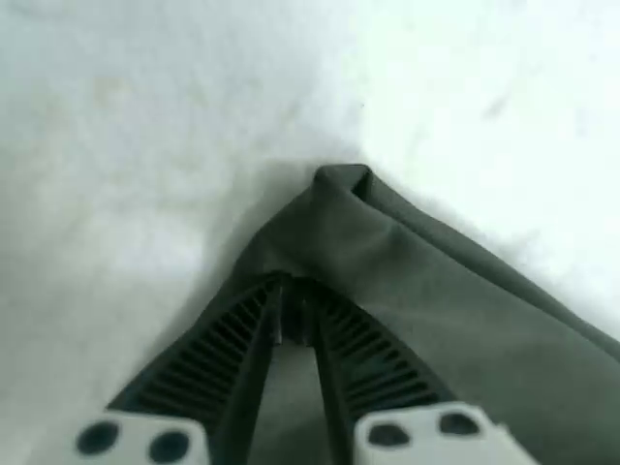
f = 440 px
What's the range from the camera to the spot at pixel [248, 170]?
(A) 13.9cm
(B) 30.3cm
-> (A) 13.9cm
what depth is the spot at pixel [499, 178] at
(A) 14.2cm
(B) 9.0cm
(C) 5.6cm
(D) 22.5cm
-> (A) 14.2cm
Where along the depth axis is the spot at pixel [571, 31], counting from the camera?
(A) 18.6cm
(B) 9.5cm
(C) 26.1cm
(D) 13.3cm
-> (D) 13.3cm
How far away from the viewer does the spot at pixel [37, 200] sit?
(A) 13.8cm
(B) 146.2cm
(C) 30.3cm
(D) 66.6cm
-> (A) 13.8cm
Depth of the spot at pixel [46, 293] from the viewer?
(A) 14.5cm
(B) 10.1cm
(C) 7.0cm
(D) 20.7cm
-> (A) 14.5cm
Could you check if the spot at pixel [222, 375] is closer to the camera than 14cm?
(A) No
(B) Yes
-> (B) Yes
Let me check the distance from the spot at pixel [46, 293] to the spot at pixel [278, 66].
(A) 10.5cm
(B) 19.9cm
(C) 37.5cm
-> (A) 10.5cm
